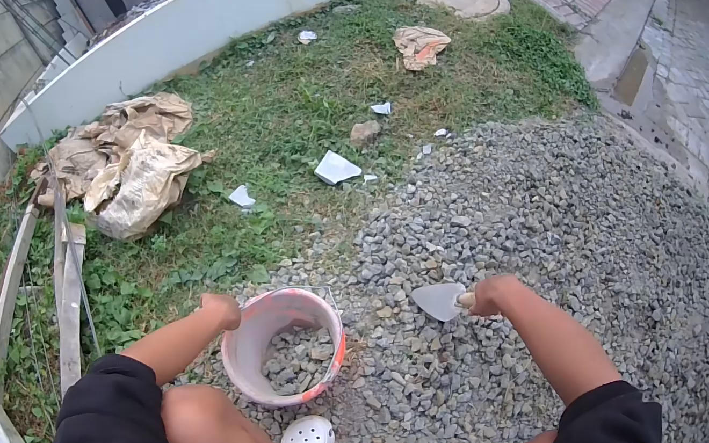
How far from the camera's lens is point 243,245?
91.6 centimetres

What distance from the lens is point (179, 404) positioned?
0.27 metres

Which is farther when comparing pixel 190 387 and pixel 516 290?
pixel 516 290

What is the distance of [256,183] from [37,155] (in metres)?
1.25

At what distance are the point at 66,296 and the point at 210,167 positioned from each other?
0.67 meters

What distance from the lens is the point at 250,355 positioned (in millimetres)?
677

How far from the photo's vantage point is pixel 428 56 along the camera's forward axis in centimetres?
130.6

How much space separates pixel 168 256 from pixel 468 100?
120.3cm

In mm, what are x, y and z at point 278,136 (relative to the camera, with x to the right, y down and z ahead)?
(-284, -321, 1199)

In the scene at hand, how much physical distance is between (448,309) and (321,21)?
5.668ft

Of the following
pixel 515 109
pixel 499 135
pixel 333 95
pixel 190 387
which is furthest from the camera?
pixel 333 95

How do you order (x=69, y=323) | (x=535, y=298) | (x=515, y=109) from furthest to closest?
(x=515, y=109) > (x=69, y=323) > (x=535, y=298)

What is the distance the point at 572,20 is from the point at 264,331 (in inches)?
95.27

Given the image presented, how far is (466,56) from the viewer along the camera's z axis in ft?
4.22

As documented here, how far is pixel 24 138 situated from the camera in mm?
1058

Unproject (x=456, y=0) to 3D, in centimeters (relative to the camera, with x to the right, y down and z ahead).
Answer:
(68.9, -126.4, 157.9)

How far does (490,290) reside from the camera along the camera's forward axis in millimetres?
480

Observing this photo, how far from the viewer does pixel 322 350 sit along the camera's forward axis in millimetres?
617

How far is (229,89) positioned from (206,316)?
1.32m

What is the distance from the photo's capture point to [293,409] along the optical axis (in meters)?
0.67

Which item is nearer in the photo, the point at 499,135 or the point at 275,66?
the point at 499,135

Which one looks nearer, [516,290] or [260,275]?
[516,290]

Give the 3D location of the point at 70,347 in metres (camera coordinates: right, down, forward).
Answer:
(-0.684, 0.351, 0.558)
